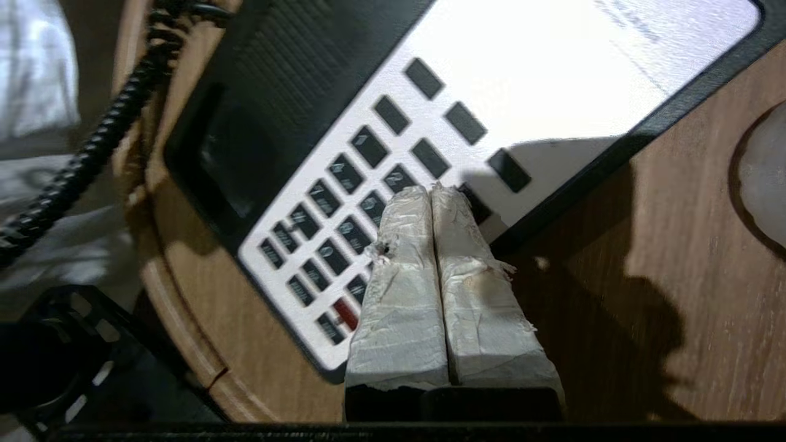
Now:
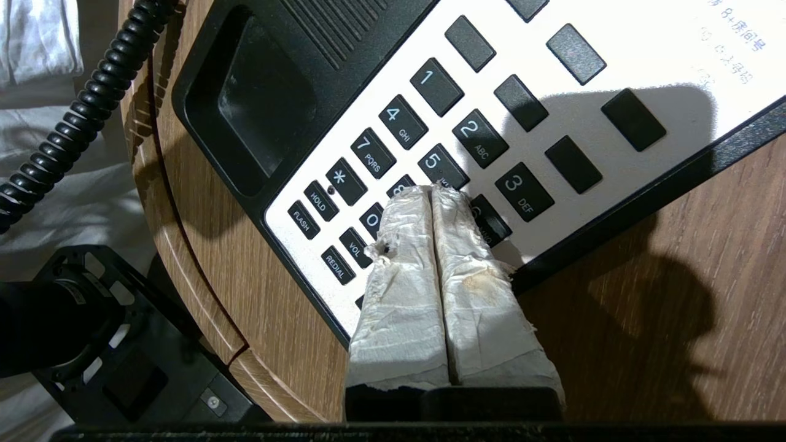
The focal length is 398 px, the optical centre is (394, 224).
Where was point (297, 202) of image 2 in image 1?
[267, 239]
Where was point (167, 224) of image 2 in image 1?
[154, 259]
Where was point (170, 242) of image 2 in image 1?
[156, 276]
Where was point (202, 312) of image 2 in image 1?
[186, 339]
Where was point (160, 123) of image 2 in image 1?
[149, 173]
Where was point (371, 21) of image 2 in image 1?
[319, 97]
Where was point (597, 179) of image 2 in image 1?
[489, 214]
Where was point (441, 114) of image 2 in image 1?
[375, 167]
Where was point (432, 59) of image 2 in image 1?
[366, 125]
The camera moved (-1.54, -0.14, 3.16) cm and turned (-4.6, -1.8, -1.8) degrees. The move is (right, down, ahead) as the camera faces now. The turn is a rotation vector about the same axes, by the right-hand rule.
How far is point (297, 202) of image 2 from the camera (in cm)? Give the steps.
Same point in image 1: (267, 239)
Lens distortion: small
With the camera's turn undone = (267, 239) rotated by (4.6, 1.8, 1.8) degrees = (281, 203)
Parallax in x = 281 - 297 = -16 px
Pixels from centre = 281 - 394 = -113 px
Depth = (focal length · move right - pixels from centre · move ahead) / parallax = (398 · (-1.54) - (-113) · 3.16) / (-16) = (-612.92 - (-357.08)) / (-16) = -255.84 / (-16) = 16.0 cm
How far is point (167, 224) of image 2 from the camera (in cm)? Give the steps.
Same point in image 1: (154, 259)
Lens distortion: small
With the camera's turn undone = (154, 259) rotated by (4.6, 1.8, 1.8) degrees = (171, 219)
Parallax in y = 219 - 224 = -5 px, too small to triangulate
Depth ≈ 22.5 cm
